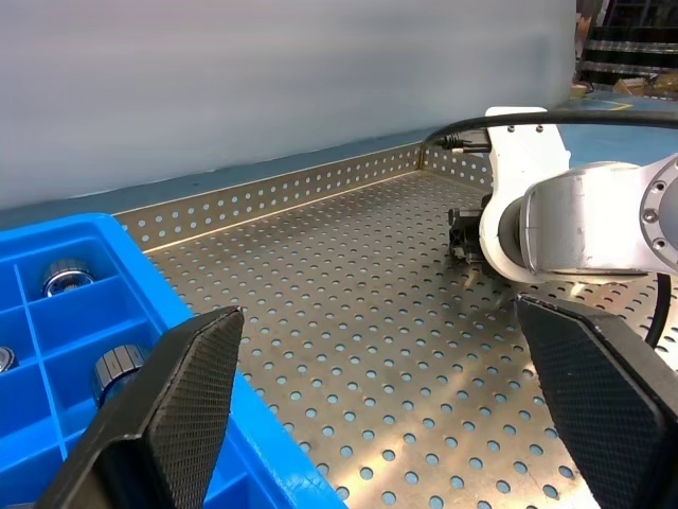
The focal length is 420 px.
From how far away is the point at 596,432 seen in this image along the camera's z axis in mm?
73

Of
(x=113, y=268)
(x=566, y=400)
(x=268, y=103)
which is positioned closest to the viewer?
(x=566, y=400)

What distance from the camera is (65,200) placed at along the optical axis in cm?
44.6

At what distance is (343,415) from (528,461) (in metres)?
0.105

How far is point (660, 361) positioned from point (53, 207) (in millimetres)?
502

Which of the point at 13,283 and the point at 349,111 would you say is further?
the point at 349,111

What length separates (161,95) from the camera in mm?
468

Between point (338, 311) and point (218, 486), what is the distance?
16.1 centimetres

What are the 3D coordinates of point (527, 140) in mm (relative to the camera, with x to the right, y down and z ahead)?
(131, -81, 291)

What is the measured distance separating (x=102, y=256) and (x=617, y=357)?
30.6 centimetres

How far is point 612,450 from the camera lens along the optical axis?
0.069 meters

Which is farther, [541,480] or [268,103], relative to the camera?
[268,103]

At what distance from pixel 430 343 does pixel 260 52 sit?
0.413m

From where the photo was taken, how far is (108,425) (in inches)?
2.39

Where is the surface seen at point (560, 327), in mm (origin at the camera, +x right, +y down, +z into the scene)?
(45, 15, 85)

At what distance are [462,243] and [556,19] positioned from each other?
783 millimetres

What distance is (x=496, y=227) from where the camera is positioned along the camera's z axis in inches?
11.44

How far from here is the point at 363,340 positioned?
300 mm

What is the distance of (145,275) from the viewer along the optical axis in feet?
0.770

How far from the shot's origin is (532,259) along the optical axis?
256 mm

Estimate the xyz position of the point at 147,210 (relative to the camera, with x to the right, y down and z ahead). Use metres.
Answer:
(-0.178, -0.042, 0.385)

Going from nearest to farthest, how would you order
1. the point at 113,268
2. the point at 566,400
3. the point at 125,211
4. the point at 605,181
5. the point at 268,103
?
the point at 566,400 < the point at 605,181 < the point at 113,268 < the point at 125,211 < the point at 268,103
